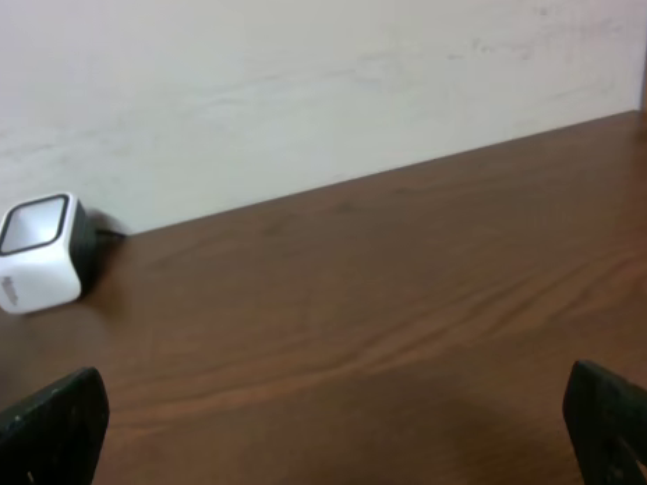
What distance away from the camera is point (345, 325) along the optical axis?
36.6cm

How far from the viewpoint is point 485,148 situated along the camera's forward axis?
0.604 metres

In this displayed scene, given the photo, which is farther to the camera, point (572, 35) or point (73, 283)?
point (572, 35)

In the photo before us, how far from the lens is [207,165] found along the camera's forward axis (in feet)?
1.864

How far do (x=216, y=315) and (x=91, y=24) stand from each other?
340 mm

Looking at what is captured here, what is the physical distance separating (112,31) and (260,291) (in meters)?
0.324

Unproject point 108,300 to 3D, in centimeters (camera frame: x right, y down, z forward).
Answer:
(-22.5, 6.1, 47.4)

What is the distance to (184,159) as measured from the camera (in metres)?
0.561

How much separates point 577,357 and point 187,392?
0.903ft

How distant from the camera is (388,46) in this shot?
52.9 centimetres

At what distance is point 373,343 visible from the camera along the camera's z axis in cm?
34.2

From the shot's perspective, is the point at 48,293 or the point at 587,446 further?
the point at 48,293

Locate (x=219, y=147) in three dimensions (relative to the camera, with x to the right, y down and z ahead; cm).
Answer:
(-12.8, -11.8, 56.0)

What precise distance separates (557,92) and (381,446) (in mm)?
522

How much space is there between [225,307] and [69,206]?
23.6 cm

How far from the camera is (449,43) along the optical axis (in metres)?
0.537

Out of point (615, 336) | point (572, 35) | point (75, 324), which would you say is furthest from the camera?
point (572, 35)

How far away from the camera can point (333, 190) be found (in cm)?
58.6

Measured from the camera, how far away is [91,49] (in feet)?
1.605

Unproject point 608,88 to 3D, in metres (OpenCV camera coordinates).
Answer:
(0.379, -0.205, 0.590)

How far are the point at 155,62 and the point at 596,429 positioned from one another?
538mm

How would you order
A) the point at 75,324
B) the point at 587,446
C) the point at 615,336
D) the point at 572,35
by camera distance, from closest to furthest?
the point at 587,446 → the point at 615,336 → the point at 75,324 → the point at 572,35

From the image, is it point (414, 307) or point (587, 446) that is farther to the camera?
point (414, 307)
